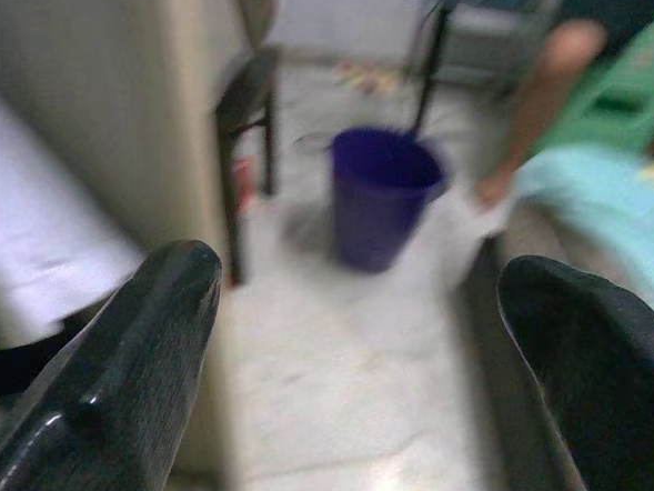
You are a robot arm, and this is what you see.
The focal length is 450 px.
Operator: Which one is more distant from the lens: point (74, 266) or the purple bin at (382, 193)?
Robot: The purple bin at (382, 193)
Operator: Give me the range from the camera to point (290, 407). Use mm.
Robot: 916 mm
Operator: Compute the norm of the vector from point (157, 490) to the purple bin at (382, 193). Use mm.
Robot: 898 mm
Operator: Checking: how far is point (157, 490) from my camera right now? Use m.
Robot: 0.073 m
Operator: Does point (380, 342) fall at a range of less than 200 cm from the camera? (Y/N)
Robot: Y
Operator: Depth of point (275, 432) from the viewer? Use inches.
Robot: 34.6 in
